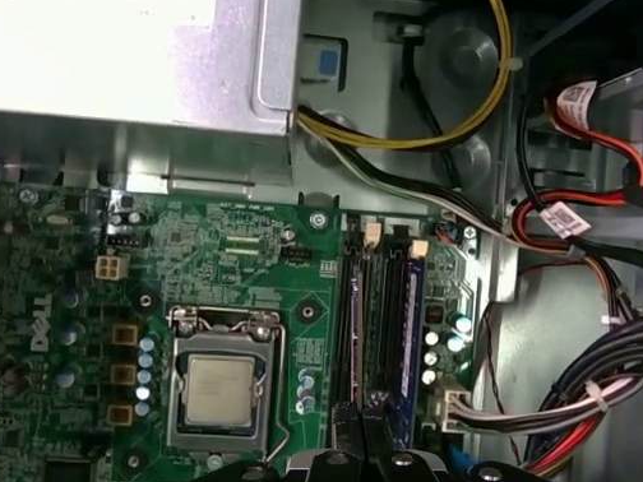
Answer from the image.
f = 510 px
Q: What's the straight distance from the point at 285,404 over to the point at 639,406? Use cm.
A: 19.4 cm
Q: How much farther than the point at 231,139 is the point at 216,458 from the camera? Use cm.
A: 13.1 cm
Q: The point at 639,406 vs the point at 598,202: is the first one nearer the camera? (yes/no)
A: No
